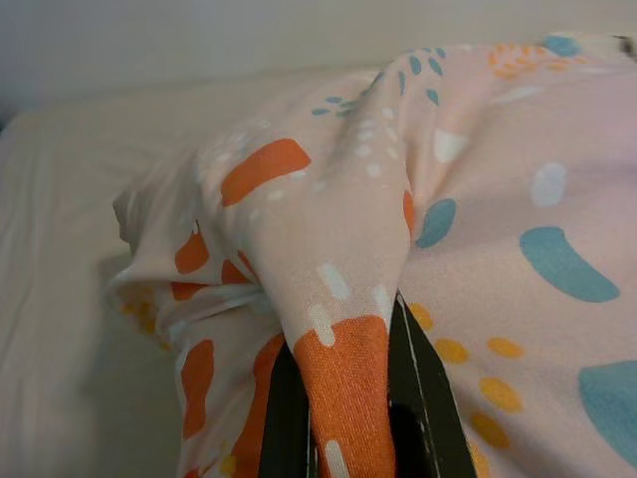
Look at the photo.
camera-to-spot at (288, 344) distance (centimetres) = 7.2
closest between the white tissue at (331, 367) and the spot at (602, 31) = Not found
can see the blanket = Yes
